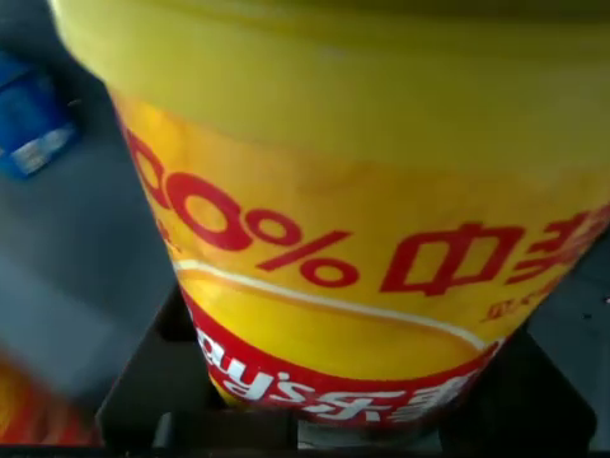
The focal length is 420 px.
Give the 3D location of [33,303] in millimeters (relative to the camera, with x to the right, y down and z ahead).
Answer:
(-238, 65, 354)

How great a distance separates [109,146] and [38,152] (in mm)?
75

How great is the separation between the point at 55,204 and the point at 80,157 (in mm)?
77

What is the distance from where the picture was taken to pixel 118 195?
1.454 feet

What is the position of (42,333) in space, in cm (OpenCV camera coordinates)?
(-21.7, 8.7, 33.4)

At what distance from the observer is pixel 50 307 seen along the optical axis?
35.1cm

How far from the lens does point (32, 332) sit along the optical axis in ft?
1.100

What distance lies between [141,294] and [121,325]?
31 millimetres

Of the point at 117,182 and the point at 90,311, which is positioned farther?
the point at 117,182

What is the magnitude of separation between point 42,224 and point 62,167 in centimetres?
8.9

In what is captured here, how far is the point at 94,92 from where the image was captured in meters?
0.443

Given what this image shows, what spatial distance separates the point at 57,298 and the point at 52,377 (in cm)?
7.5

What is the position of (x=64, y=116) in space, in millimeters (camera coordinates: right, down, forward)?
(-277, -130, 467)

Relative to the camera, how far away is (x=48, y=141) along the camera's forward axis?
45.9cm

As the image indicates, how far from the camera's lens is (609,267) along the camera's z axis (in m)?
0.279

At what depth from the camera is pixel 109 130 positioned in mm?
473

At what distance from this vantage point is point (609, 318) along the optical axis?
0.302 metres

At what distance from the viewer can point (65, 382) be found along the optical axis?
30.6cm

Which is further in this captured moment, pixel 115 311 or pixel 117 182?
pixel 117 182

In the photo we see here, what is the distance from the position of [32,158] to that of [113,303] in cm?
22.2
